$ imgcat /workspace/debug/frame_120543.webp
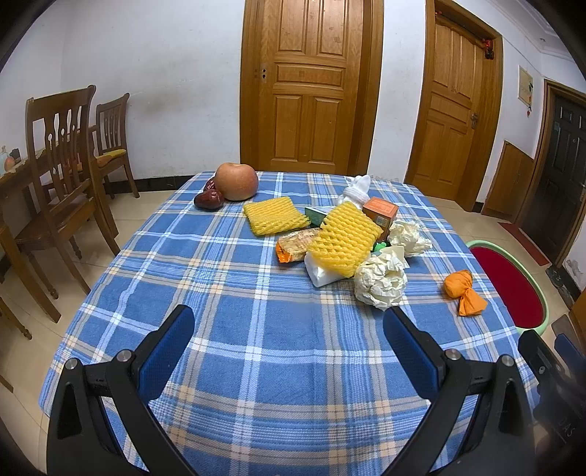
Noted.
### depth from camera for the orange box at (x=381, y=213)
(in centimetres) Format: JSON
{"estimate_cm": 28.0}

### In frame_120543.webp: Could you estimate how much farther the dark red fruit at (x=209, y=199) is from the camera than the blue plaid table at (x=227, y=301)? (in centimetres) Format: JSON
{"estimate_cm": 12.8}

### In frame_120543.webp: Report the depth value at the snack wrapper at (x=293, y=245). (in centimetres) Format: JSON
{"estimate_cm": 25.6}

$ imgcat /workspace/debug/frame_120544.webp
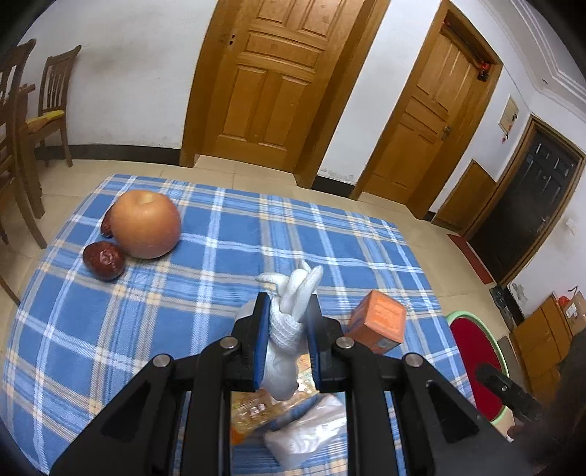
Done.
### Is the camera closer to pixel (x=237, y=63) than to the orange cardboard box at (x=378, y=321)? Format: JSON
{"estimate": false}

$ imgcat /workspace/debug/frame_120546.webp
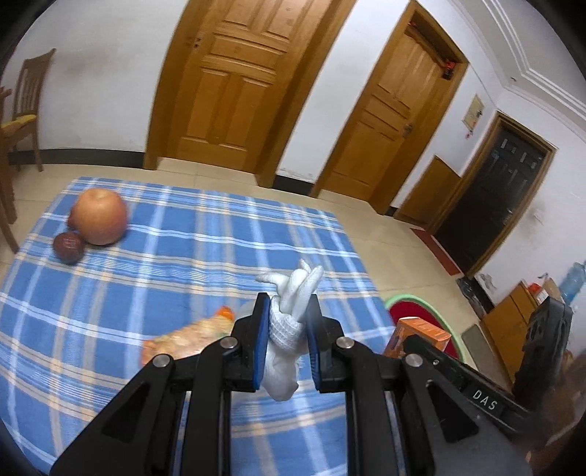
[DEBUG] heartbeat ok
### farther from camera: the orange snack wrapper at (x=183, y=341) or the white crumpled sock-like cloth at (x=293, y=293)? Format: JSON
{"estimate": "orange snack wrapper"}

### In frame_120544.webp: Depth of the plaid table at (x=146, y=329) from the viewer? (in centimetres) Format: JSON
{"estimate_cm": 15.0}

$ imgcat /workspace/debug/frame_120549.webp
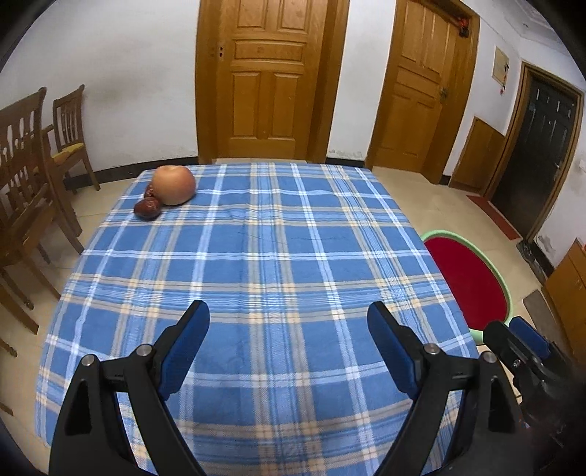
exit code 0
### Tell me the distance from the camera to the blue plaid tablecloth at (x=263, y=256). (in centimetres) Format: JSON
{"estimate_cm": 27.6}

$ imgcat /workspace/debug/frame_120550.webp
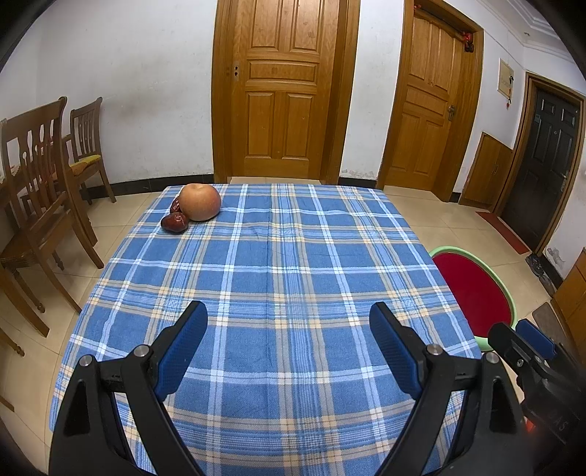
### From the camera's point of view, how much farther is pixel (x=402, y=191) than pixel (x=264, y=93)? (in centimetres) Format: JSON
{"estimate_cm": 52.1}

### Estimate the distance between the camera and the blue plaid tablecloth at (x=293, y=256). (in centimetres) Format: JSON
{"estimate_cm": 32.5}

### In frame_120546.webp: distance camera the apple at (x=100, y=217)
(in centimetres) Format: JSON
{"estimate_cm": 18.0}

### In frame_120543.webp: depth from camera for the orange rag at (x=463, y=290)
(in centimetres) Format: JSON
{"estimate_cm": 20.3}

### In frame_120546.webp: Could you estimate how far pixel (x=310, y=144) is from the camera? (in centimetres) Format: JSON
{"estimate_cm": 154.5}

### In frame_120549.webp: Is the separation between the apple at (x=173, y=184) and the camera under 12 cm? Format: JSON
{"estimate": false}

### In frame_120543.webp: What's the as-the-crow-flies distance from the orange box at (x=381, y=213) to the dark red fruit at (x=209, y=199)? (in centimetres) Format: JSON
{"estimate_cm": 25.6}

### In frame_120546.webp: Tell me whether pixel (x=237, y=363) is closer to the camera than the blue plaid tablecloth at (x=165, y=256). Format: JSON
{"estimate": true}

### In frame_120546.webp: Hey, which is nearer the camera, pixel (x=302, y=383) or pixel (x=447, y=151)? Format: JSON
{"estimate": "pixel (x=302, y=383)"}

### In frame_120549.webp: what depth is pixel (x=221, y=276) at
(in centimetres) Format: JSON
{"estimate_cm": 24.6}

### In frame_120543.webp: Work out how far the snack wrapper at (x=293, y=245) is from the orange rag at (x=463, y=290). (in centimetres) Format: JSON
{"estimate_cm": 21.4}

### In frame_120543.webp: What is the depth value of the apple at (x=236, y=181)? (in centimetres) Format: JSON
{"estimate_cm": 34.7}

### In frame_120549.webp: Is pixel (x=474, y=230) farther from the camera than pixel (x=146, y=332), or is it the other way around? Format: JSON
{"estimate": "pixel (x=474, y=230)"}

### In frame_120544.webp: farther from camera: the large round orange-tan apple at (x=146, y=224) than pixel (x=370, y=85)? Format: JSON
{"estimate": false}

